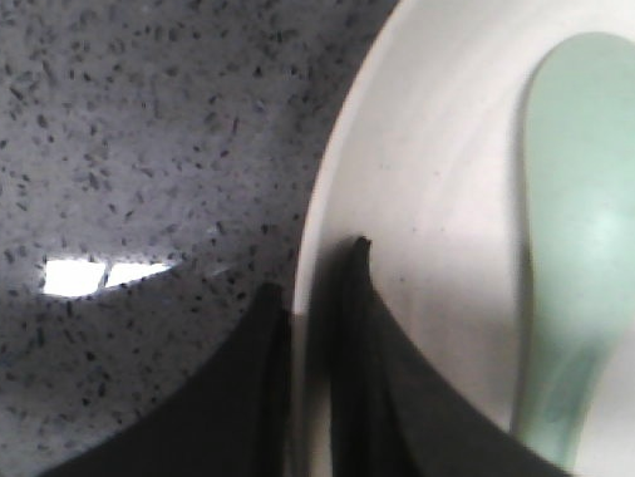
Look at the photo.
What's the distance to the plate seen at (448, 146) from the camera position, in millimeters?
142 millimetres
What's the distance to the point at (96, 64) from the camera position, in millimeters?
133 millimetres
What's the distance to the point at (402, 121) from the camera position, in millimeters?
133 millimetres
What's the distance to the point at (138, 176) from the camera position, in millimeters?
136 millimetres
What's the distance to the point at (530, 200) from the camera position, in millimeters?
147 millimetres
